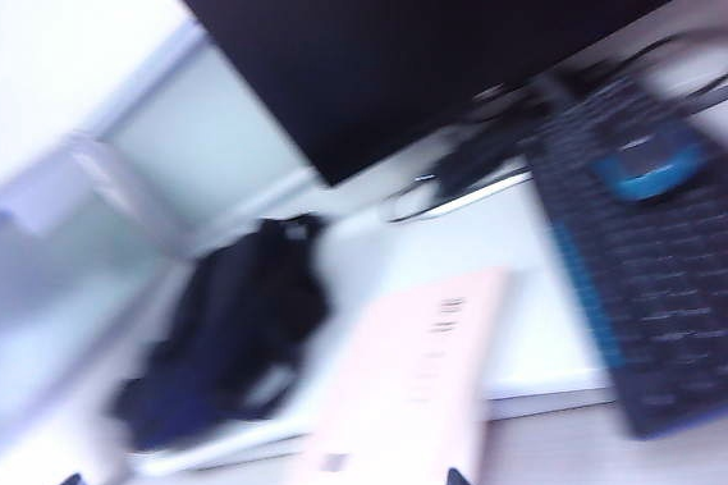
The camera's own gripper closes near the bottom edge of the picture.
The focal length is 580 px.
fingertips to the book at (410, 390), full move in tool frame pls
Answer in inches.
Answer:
2.6 in right, 9.3 in down, 10.2 in forward
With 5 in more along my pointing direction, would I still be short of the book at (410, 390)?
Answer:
yes
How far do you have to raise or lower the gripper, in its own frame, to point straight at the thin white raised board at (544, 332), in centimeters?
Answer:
18.6 cm down
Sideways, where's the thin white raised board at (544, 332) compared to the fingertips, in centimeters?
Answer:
16.1 cm right
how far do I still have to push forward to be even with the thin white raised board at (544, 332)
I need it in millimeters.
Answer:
270 mm
